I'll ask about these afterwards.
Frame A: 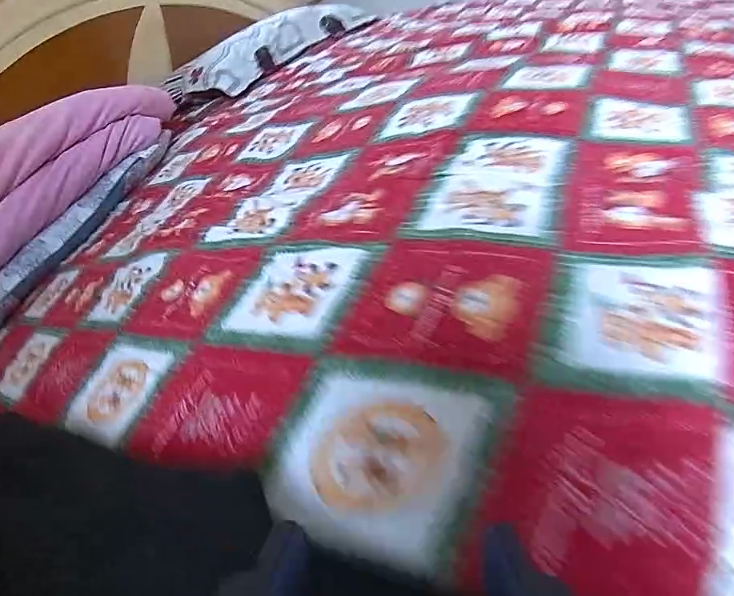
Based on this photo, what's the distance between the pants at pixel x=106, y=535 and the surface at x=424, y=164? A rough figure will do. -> ~0.32 m
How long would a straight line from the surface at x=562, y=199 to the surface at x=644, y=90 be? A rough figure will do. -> ~0.24 m
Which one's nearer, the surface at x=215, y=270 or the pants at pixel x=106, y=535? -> the pants at pixel x=106, y=535
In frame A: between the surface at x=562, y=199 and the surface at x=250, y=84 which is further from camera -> the surface at x=250, y=84
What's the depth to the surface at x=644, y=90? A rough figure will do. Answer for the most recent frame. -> ~0.40 m
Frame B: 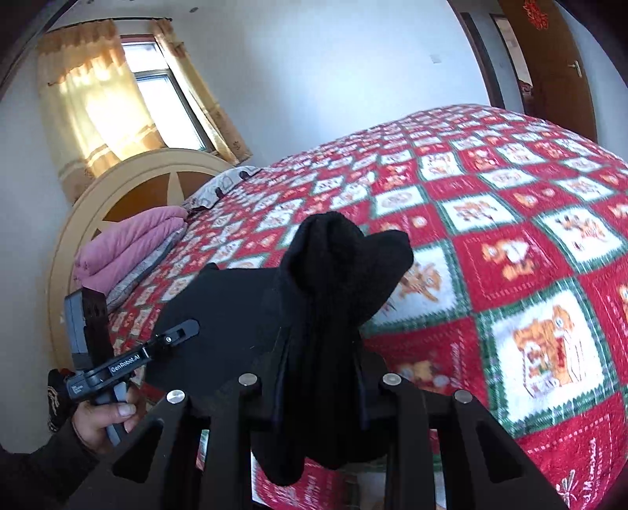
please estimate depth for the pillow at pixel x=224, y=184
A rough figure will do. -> ~1.24 m
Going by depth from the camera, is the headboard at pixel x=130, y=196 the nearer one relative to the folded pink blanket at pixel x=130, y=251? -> no
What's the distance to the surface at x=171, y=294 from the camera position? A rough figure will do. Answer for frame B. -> ~0.45 m
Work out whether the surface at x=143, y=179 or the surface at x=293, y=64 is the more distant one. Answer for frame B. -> the surface at x=293, y=64
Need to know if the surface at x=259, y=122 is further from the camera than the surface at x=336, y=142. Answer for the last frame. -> yes
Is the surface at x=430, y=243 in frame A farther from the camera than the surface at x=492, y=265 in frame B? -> yes
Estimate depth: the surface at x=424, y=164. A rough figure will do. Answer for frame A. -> ~0.37 m
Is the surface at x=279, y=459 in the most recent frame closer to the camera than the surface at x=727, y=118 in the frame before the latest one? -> yes
